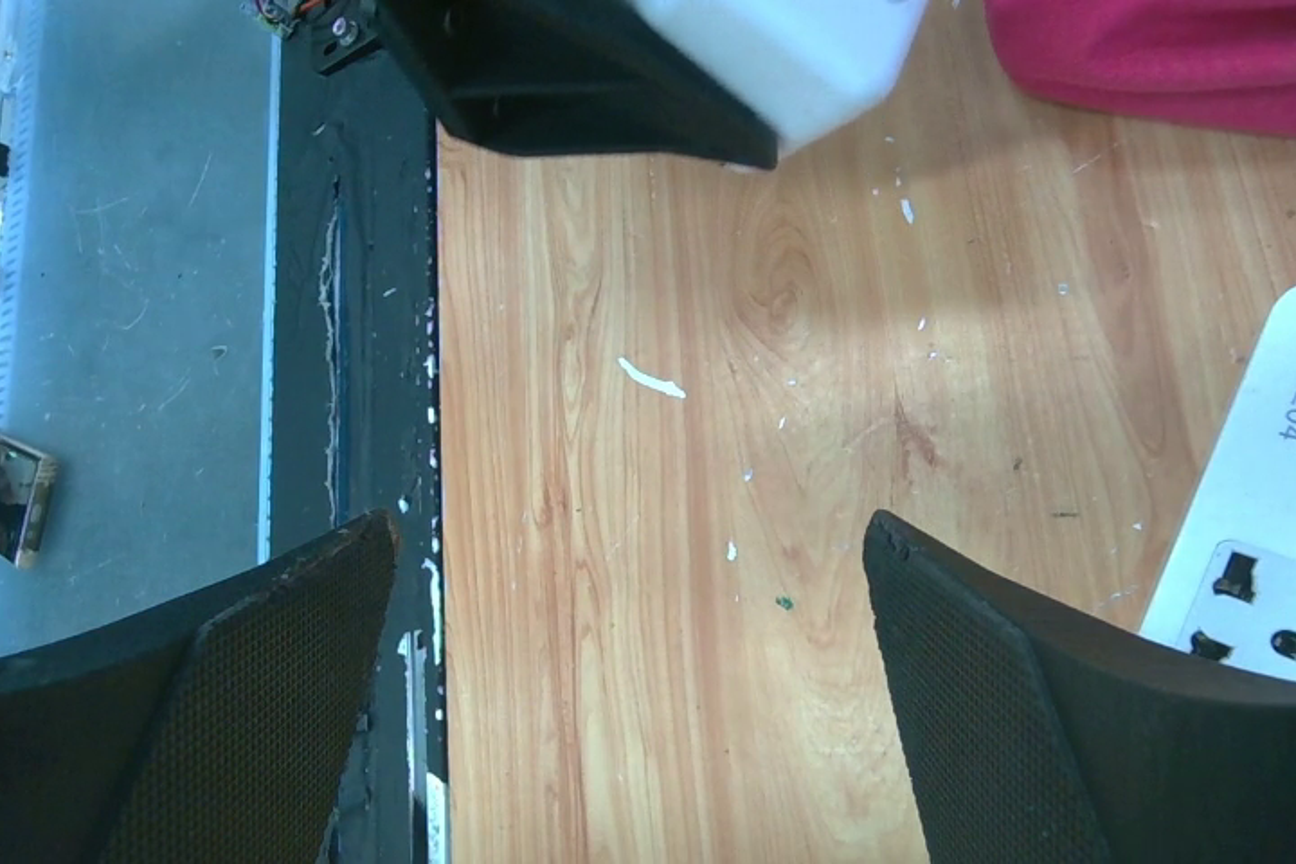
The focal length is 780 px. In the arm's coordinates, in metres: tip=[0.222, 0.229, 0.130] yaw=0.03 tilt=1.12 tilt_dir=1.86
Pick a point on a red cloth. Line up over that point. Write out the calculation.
Red cloth: pixel (1287, 67)
Going straight down, the gripper lands at: (815, 548)
Offset right in the picture ≈ 0.127 m
Offset up in the picture ≈ 0.103 m
Picture right, in the arm's axes = (cos(yaw), sin(yaw)) = (cos(0.03), sin(0.03)) = (1.000, 0.030)
Picture up, in the arm's axes = (-sin(yaw), cos(yaw)) = (-0.030, 1.000)
Move = offset right × picture right + offset up × picture up = 0.127 × (1.000, 0.030) + 0.103 × (-0.030, 1.000) = (0.124, 0.107) m
New position = tip + move = (0.222, 0.229) + (0.124, 0.107) = (0.346, 0.336) m
Distance to move = √(0.124² + 0.107²) = 0.164 m
Lined up to begin with (within 0.02 m)? 0.164 ≥ 0.02, so no
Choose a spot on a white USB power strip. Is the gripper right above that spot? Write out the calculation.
White USB power strip: pixel (1293, 584)
Going straight down, the gripper lands at: (815, 548)
Offset right in the picture ≈ 0.116 m
Offset up in the picture ≈ -0.010 m
Picture right, in the arm's axes = (cos(yaw), sin(yaw)) = (cos(0.03), sin(0.03)) = (1.000, 0.030)
Picture up, in the arm's axes = (-sin(yaw), cos(yaw)) = (-0.030, 1.000)
Move = offset right × picture right + offset up × picture up = 0.116 × (1.000, 0.030) + (-0.010) × (-0.030, 1.000) = (0.116, -0.007) m
New position = tip + move = (0.222, 0.229) + (0.116, -0.007) = (0.338, 0.222) m
Distance to move = √(0.116² + (-0.007)²) = 0.116 m
Lined up (within 0.02 m)? 0.116 ≥ 0.02, so no
